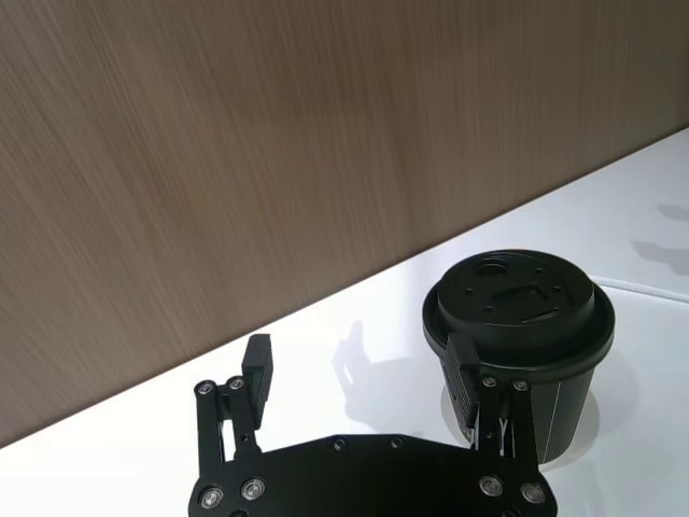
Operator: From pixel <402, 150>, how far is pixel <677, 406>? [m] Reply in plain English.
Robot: The vector from pixel <402, 150> to pixel <677, 406> has a length of 0.286 metres.
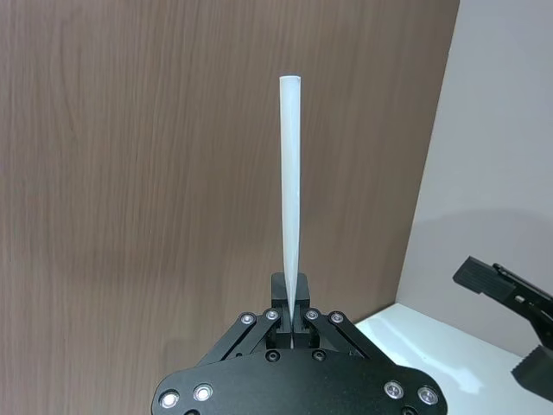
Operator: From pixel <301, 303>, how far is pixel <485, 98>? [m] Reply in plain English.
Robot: The vector from pixel <301, 303> to pixel <485, 98> has a length of 0.654 metres.
